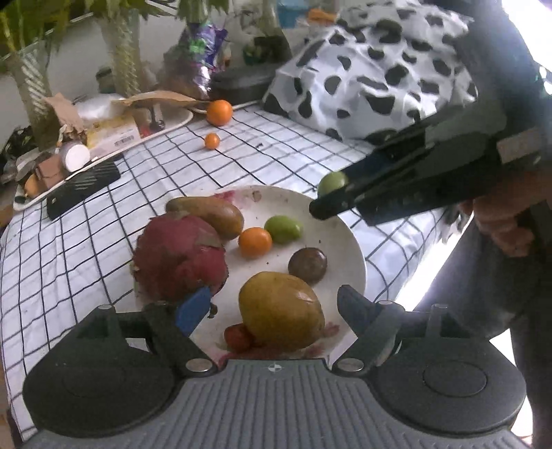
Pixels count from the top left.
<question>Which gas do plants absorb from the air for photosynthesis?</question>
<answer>Carbon dioxide</answer>
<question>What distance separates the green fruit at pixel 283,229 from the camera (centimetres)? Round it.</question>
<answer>24 cm</answer>
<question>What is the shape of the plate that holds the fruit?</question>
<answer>Round</answer>
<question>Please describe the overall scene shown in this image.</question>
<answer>A plate of assorted fruit rests on a table covered with a white cloth bearing a dark grid, and black gripper parts intrude from the bottom and the right. A spotted fabric lies at the far side of the table, while plants, packets and other items are gathered in the background.</answer>
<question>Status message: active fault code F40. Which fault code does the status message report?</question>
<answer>The status message reports fault code F40.</answer>
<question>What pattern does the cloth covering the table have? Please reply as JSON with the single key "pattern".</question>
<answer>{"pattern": "dark grid lines on white"}</answer>
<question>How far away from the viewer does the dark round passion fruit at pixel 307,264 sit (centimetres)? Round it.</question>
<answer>22 cm</answer>
